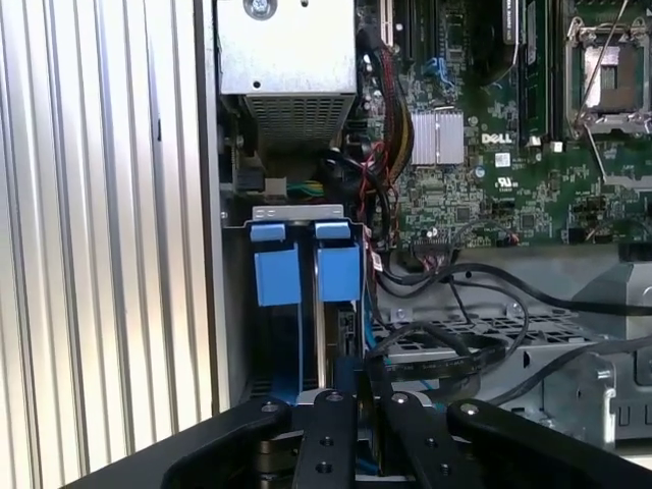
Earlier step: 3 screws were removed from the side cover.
Looking at this photo, would you say the spot at pixel (468, 446) is nearer to the camera than the perforated metal cage at (551, 328)?
yep
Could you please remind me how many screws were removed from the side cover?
3 screws
Quick sanity check: the spot at pixel (245, 132) more than 39 cm out from the camera?
nope
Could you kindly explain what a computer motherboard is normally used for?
It connects a computer's main components so that they can work together.
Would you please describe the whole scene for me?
The view looks down into an open computer case, with a green circuit board at the upper right and a silvery metal box near the top. Two blue parts sit near the middle, with black cables running to the right of them. A ridged, light-coloured metal surface fills the left side, and a black gripper reaches in from the bottom.
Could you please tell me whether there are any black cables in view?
Yes, there are several.
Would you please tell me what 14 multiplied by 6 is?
84
